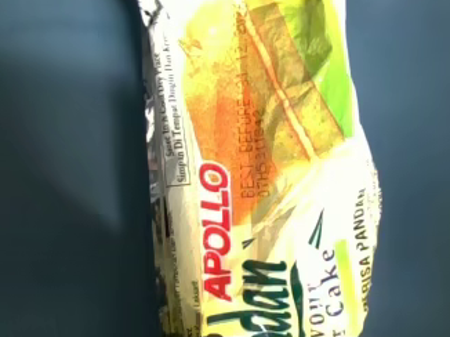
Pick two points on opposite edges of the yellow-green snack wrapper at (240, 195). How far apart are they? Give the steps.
True span ~ 5.0 cm
Opposite edges: (154, 204), (375, 182)
Apparent span = sqrt((375 - 154)**2 + (204 - 182)**2) = 222 px
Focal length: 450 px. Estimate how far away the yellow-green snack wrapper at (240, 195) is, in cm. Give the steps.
Depth = focal length * true span / apparent span = 450 * 5.0 / 222 = 10.1 cm
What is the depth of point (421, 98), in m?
0.10
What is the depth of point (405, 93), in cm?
9.8
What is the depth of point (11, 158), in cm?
10.5
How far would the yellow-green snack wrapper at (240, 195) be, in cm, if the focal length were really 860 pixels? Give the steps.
Depth = focal length * true span / apparent span = 860 * 5.0 / 222 = 19.4 cm
